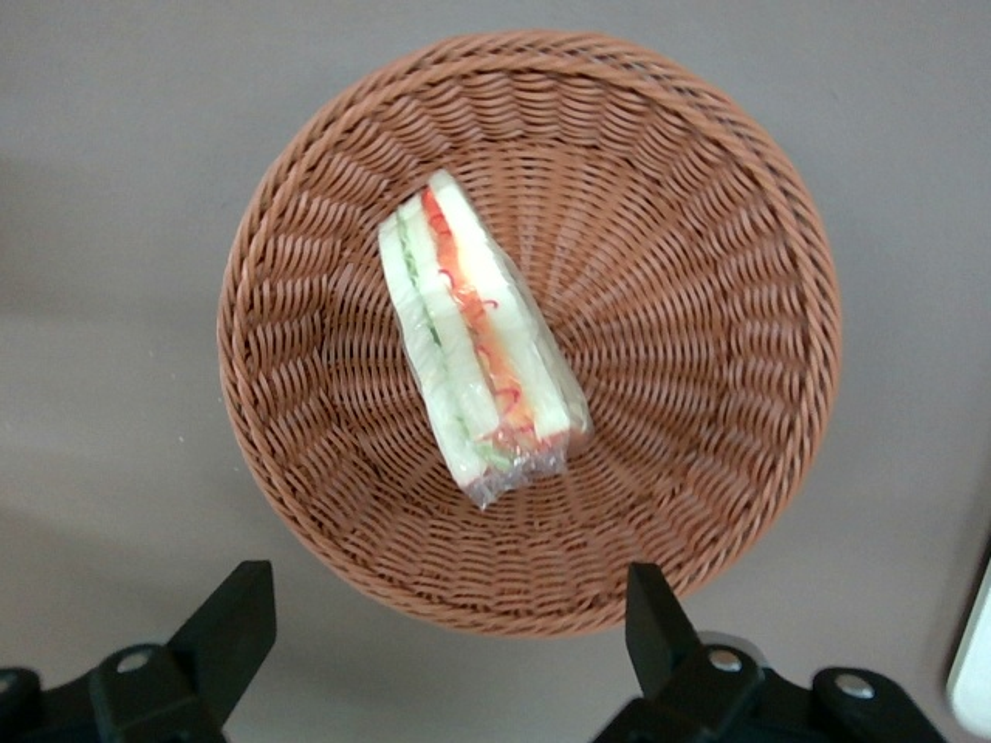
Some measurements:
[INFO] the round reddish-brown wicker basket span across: 286 millimetres.
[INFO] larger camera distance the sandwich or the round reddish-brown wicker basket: The round reddish-brown wicker basket.
